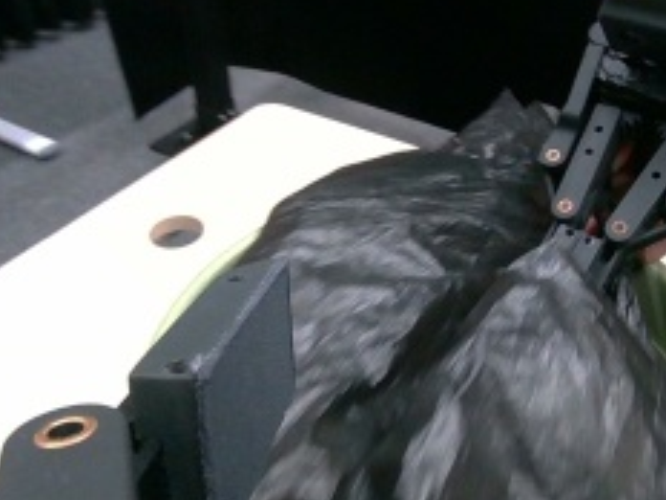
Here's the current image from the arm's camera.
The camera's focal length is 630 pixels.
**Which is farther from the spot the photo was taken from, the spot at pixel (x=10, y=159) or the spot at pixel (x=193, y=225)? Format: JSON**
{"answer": "spot at pixel (x=10, y=159)"}

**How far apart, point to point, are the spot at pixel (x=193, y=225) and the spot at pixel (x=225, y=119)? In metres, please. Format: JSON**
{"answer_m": 1.38}

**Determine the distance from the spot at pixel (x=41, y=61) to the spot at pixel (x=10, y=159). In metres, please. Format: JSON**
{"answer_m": 0.68}

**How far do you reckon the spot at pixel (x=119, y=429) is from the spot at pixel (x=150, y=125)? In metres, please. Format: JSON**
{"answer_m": 2.14}

